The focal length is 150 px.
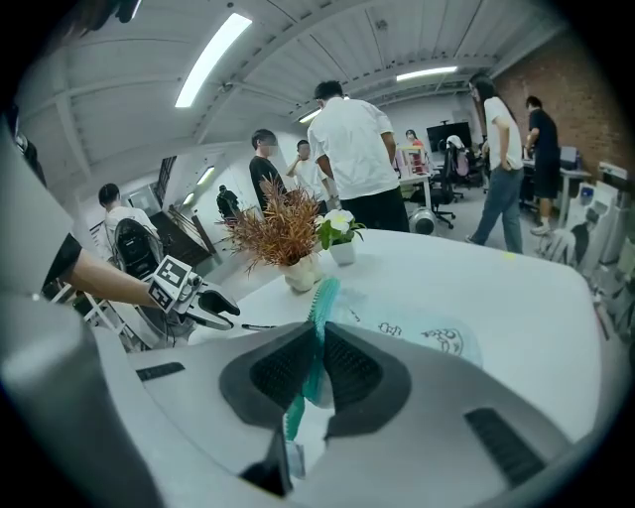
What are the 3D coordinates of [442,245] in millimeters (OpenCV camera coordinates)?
(317, -13, 325)

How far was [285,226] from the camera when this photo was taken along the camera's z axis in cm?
27.7

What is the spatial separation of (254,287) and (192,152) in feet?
10.057

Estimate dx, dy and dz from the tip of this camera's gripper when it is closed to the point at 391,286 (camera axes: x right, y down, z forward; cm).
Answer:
(15.3, 1.9, 17.6)

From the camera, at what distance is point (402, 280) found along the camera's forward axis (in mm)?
285

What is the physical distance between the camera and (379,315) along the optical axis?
226mm

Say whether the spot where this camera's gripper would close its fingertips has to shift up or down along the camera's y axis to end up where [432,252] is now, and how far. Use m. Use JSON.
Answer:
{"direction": "up", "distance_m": 0.048}

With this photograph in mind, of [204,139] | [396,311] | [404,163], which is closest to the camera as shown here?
[396,311]

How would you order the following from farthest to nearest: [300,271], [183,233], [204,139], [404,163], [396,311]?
1. [183,233]
2. [204,139]
3. [404,163]
4. [300,271]
5. [396,311]

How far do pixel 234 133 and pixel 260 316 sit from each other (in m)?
4.195

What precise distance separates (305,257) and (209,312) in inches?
9.36

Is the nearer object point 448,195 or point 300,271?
point 300,271

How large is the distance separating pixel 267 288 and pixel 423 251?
44.7 cm

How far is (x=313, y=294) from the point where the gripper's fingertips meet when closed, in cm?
24.2

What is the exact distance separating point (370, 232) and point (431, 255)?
24.3cm

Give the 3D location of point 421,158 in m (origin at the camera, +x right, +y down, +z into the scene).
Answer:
(1.225, -1.114, 1.432)

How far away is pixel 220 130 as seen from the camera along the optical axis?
7.594ft

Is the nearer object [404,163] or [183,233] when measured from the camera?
[404,163]

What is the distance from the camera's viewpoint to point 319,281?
0.376 meters

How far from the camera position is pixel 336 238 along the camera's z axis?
36.1 cm

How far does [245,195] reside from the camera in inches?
152.93

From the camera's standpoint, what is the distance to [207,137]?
7.470 ft

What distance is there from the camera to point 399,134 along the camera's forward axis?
3.320m

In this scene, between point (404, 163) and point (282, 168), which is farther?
point (282, 168)

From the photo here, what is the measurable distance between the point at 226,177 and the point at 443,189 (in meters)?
5.200

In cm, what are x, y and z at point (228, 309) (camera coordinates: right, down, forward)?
(-20.7, 13.3, 29.8)

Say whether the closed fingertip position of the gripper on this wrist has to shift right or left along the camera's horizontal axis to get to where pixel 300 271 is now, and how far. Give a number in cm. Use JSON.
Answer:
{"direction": "left", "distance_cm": 3.7}
